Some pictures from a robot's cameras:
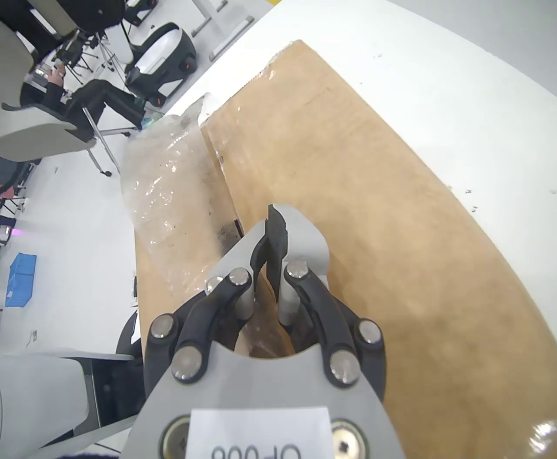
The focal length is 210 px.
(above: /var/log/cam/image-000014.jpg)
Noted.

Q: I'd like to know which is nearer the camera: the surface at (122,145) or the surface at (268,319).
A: the surface at (268,319)
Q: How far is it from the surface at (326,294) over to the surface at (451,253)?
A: roughly 6.1cm
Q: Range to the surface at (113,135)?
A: roughly 227.4cm
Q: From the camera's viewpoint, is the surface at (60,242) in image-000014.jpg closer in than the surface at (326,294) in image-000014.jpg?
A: no
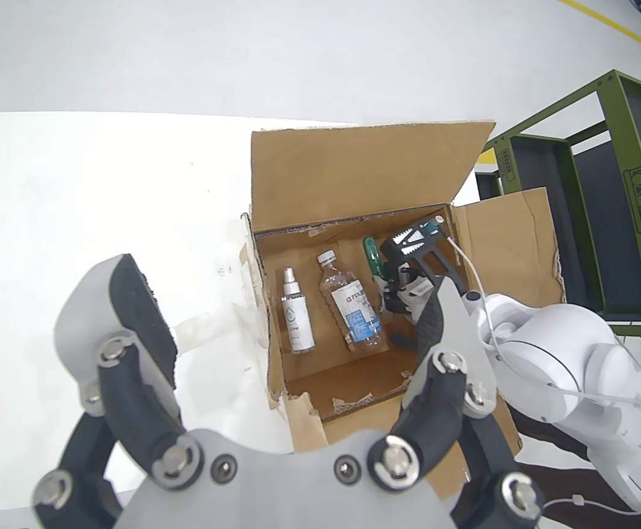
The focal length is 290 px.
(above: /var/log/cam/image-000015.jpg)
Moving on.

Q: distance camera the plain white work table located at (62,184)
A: roughly 39.6cm
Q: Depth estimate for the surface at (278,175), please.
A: roughly 29.3cm
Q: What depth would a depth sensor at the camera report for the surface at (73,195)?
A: roughly 40.1cm
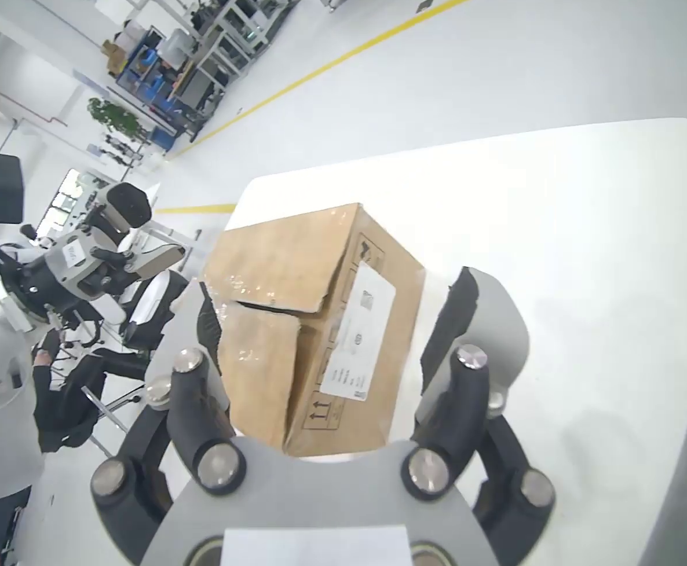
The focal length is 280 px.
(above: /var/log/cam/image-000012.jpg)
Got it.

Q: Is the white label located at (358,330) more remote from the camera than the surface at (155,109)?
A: no
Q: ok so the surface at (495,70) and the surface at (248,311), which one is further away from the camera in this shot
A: the surface at (495,70)
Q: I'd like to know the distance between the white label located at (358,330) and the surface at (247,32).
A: roughly 536.2cm
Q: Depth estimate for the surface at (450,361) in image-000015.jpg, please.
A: roughly 8.8cm
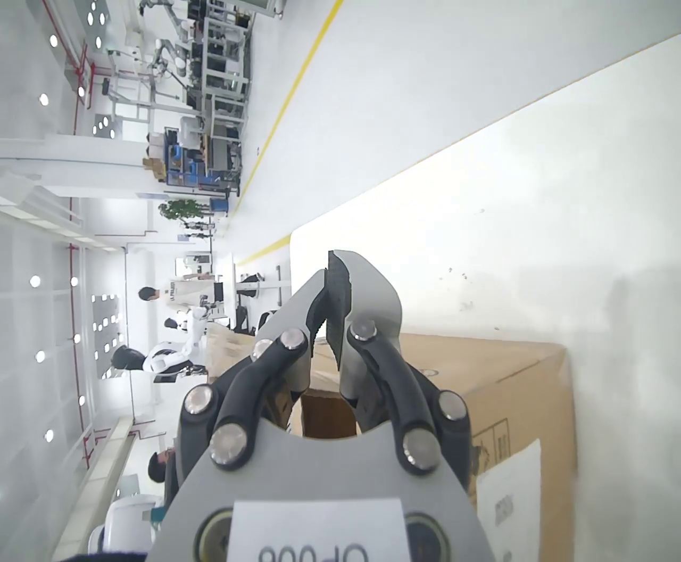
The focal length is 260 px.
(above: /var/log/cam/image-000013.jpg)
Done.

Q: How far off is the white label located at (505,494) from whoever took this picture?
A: roughly 14.8cm
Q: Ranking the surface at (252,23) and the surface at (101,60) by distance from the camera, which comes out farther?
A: the surface at (101,60)
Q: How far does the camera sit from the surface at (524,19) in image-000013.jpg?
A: roughly 67.1cm
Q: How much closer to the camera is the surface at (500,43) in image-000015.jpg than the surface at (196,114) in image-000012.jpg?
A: 273.5cm
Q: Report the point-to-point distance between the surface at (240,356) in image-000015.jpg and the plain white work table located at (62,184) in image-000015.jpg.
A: roughly 39.1cm
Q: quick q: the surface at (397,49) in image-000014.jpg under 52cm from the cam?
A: yes
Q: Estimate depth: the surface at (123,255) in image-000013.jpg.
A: roughly 605.5cm
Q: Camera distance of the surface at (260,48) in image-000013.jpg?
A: roughly 335.4cm
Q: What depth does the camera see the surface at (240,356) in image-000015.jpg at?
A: roughly 46.8cm
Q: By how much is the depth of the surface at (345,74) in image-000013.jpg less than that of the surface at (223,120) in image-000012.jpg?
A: 241.9cm
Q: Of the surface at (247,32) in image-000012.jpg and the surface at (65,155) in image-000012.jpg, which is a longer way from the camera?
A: the surface at (65,155) in image-000012.jpg
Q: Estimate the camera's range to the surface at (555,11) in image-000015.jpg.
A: roughly 224.1cm
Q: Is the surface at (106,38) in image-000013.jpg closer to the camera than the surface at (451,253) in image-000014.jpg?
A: no
